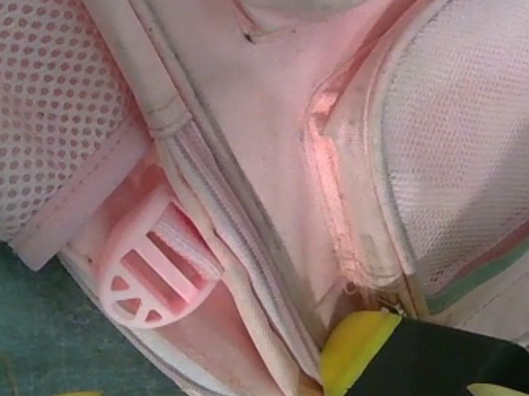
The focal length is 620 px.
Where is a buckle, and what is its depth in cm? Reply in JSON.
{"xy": [154, 277], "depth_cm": 17.1}
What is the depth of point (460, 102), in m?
0.20
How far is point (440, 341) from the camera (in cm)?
17.0
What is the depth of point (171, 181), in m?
0.16
